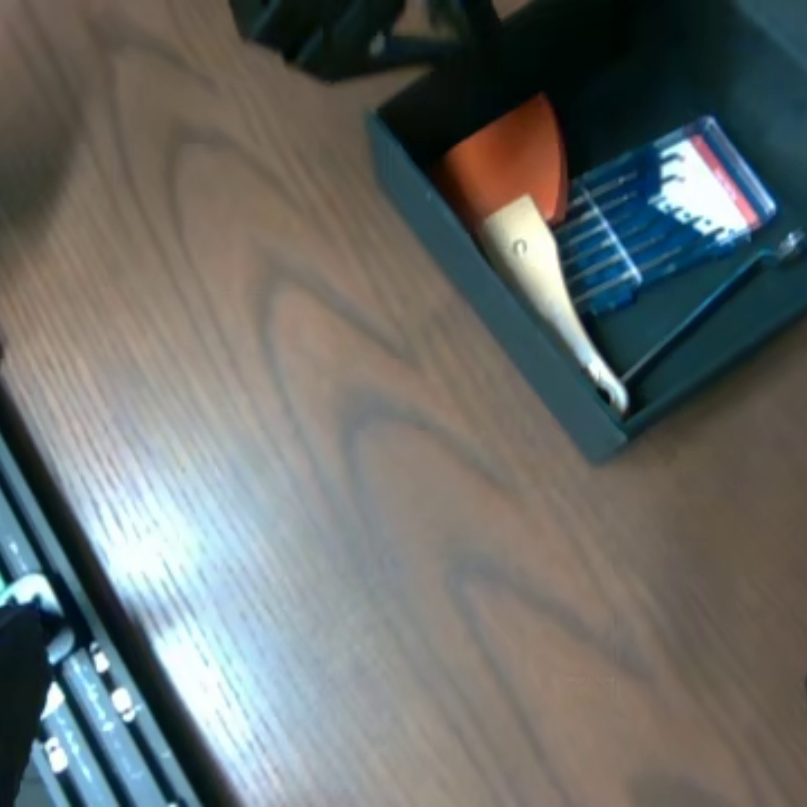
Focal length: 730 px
Is my end effector aligned on the cream handle inside 4 centimeters?
Options: No | Yes

No

How far forward is the cream handle, measured from the fingertips along where the gripper points?
Options: 30.2 centimeters | 63.4 centimeters | 133.1 centimeters

30.2 centimeters

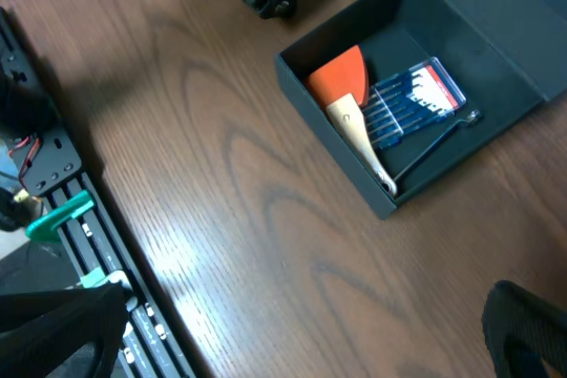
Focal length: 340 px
Is my end effector aligned on the cream handle inside 3 centimeters?
Options: Yes | No

No

How far forward is the cream handle, measured from the fingertips along where the gripper points?
Options: 107.3 centimeters | 70.5 centimeters | 46.3 centimeters | 30.5 centimeters

30.5 centimeters

